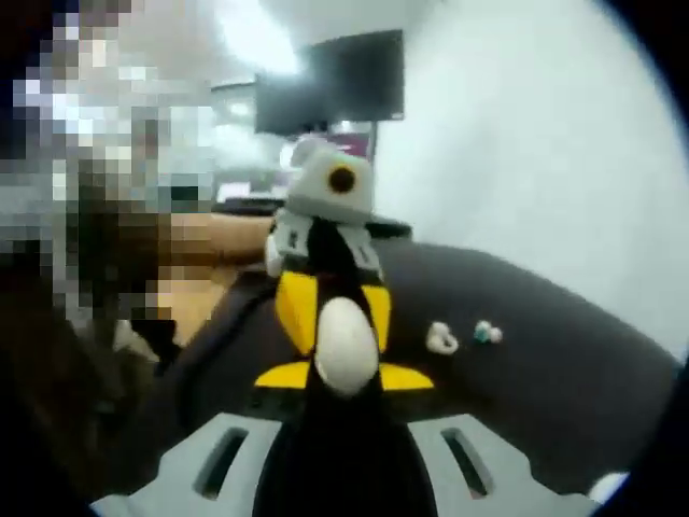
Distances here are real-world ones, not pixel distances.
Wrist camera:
dist pixel (281, 396) to pixel (173, 152):
309.4 centimeters.
pixel (351, 96) depth value:
61.1 centimeters.
pixel (173, 152) or pixel (281, 396) farther away:
Pixel (173, 152).
pixel (312, 302)/pixel (334, 190) closer to camera:
Pixel (312, 302).
pixel (299, 190) z distance from camera:
18.6 centimeters.
pixel (510, 374) distance from lens:
12.8 centimeters.
